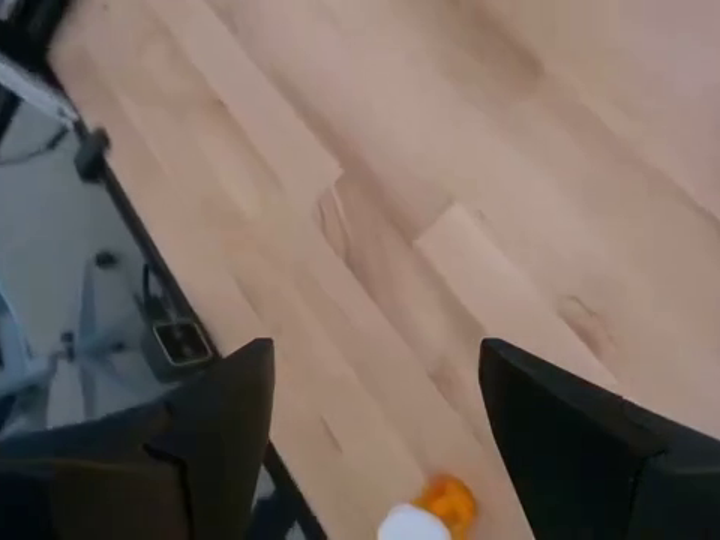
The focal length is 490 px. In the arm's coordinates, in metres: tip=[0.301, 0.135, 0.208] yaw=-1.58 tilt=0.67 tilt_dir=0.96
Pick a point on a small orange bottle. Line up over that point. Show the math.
Small orange bottle: at (446, 500)
Where the gripper would land: (554, 304)
Gap right in the picture ≈ -0.061 m
Gap up in the picture ≈ -0.127 m
Picture right, in the arm's axes = (cos(yaw), sin(yaw)) = (cos(-1.58), sin(-1.58)) = (-0.009, -1.000)
Picture up, in the arm's axes = (-sin(yaw), cos(yaw)) = (1.000, -0.009)
Move = gap right · picture right + gap up · picture up = -0.061 · (-0.009, -1.000) + (-0.127) · (1.000, -0.009) = (-0.126, 0.062) m
Goal = tip + move = (0.301, 0.135) + (-0.126, 0.062) = (0.175, 0.197) m
Length of the move = √((-0.126)² + 0.062²) = 0.140 m
Lined up to begin with (within 0.02 m)? 0.140 ≥ 0.02, so no
